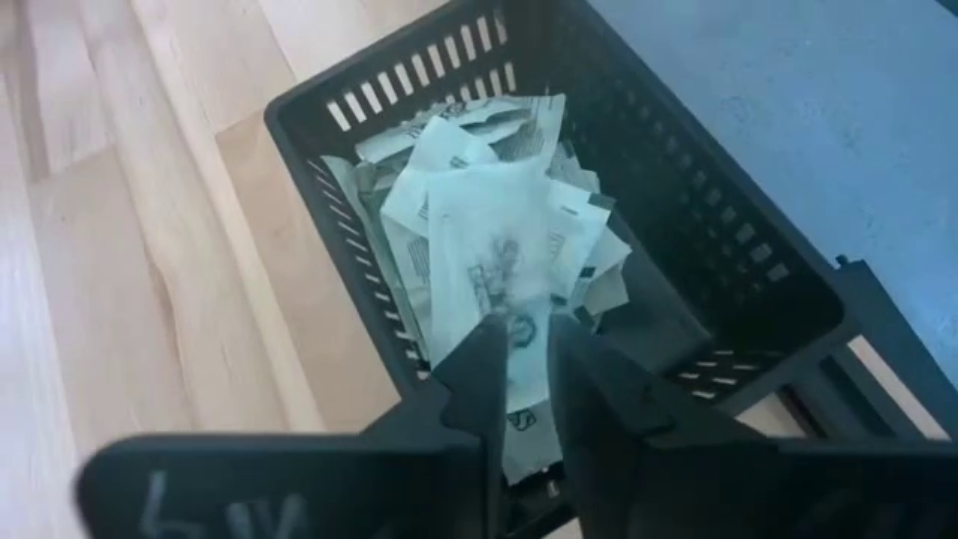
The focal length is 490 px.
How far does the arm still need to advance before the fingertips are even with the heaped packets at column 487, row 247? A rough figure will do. 3 centimeters
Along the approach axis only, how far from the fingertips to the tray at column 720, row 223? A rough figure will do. 4 centimeters
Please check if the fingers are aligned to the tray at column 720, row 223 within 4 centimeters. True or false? false
